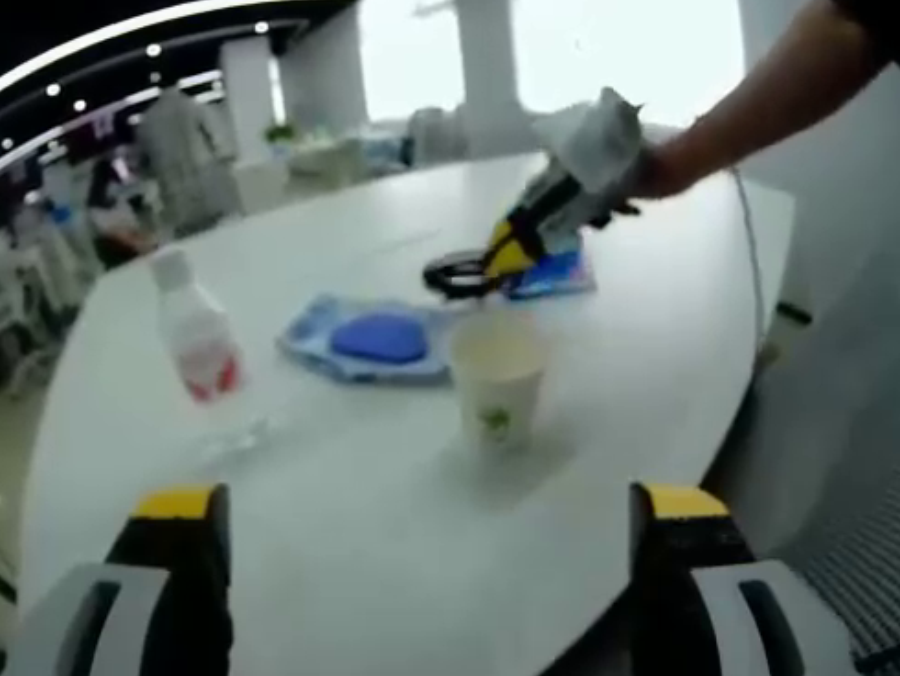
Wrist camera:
To grasp the paper cup, what opening width is needed? Round it. Reply in plain English. -> Edge to edge, the paper cup spans 2 inches.
How long is the paper cup physically? Round it. Reply in plain English. -> At its longest, the paper cup measures roughly 4 inches.
which is nearer, the paper cup or the white cap at column 169, row 263
Reply in plain English. -> Between the paper cup and the white cap at column 169, row 263, the one more in the foreground is the white cap.
